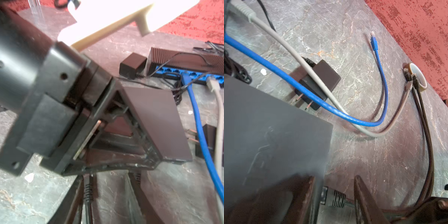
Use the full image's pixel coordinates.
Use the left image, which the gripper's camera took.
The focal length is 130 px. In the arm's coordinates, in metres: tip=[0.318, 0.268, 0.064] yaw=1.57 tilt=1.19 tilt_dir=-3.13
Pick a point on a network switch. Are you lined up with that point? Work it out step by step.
Network switch: pixel (197, 62)
Going straight down, the gripper lands at: (103, 194)
Gap right in the picture ≈ 0.182 m
Gap up in the picture ≈ 0.191 m
Picture right, in the arm's axes = (cos(yaw), sin(yaw)) = (cos(1.57), sin(1.57)) = (0.001, 1.000)
Picture up, in the arm's axes = (-sin(yaw), cos(yaw)) = (-1.000, 0.001)
Move = gap right · picture right + gap up · picture up = 0.182 · (0.001, 1.000) + 0.191 · (-1.000, 0.001) = (-0.191, 0.182) m
Target = tip + move = (0.318, 0.268) + (-0.191, 0.182) = (0.127, 0.450) m
Length of the move = √((-0.191)² + 0.182²) = 0.264 m
Lined up (within 0.02 m)? 0.264 ≥ 0.02, so no
